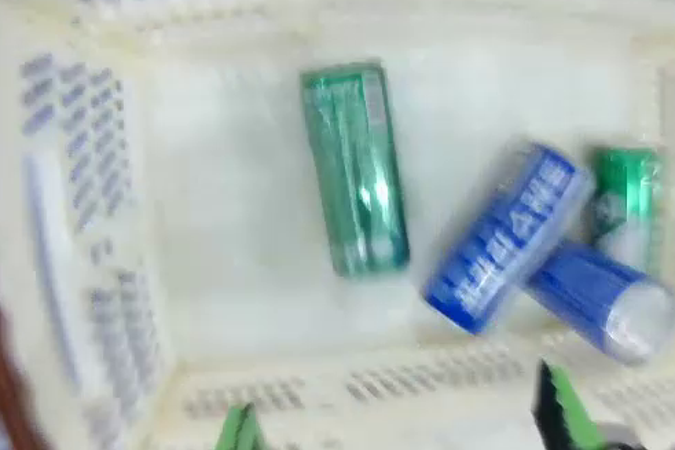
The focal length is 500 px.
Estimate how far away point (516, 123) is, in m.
0.332
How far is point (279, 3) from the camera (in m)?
0.224
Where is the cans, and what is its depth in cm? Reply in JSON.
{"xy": [503, 253], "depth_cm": 30.9}
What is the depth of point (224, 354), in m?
0.353
